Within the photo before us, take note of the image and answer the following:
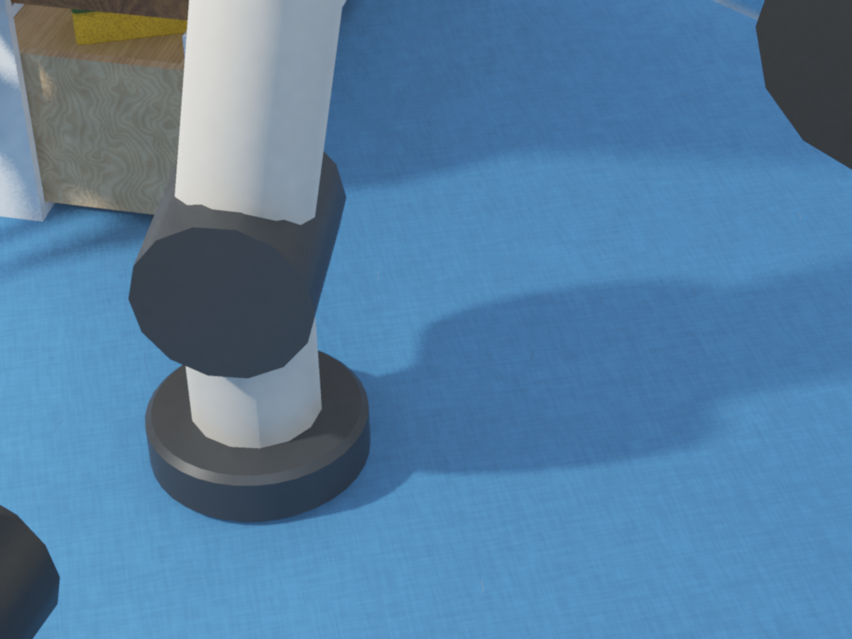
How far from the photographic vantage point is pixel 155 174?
4.234ft

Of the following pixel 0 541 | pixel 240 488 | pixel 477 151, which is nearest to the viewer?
pixel 0 541

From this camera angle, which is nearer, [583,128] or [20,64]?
[20,64]

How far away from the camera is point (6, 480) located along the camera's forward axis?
3.638 ft

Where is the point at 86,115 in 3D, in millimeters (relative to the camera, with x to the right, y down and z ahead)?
(-227, -136, 1275)

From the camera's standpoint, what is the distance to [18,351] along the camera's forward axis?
120.6 cm

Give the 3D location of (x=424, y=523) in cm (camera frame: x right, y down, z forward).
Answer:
(-0.1, 11.5, 107.3)

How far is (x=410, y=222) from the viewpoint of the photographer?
1.31 meters

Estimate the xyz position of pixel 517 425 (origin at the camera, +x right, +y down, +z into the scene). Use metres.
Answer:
(0.054, 0.063, 1.138)

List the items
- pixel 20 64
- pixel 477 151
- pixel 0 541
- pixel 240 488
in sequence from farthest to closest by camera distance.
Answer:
pixel 477 151 > pixel 20 64 > pixel 240 488 > pixel 0 541

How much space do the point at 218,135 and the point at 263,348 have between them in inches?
4.83

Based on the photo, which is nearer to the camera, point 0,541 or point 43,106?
point 0,541

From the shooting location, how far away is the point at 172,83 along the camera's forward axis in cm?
124.3

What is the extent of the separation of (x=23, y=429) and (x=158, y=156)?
0.758 feet

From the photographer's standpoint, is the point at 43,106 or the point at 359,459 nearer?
the point at 359,459

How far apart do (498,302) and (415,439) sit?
14.4 cm

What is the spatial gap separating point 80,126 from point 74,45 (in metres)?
0.24

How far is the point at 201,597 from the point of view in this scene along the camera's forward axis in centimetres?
103.0

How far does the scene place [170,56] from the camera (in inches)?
58.30

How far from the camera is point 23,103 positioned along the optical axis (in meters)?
1.27

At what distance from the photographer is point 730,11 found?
1.54 metres

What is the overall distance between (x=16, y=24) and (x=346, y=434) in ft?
1.99

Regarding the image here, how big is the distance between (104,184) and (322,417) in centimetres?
30.5
